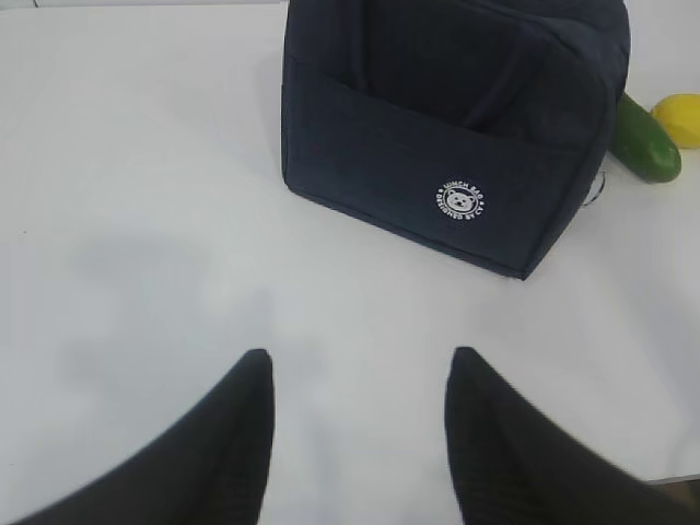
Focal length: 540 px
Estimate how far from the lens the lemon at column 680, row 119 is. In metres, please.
~0.518m
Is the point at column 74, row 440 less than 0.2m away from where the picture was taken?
no
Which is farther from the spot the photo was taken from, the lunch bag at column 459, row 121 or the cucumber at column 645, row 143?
the cucumber
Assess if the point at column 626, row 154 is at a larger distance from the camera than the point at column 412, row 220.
yes
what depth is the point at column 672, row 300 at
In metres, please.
~0.420m
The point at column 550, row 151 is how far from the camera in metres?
~0.331m
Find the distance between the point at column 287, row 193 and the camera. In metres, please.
~0.461m
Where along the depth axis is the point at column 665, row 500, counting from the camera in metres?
~0.067m
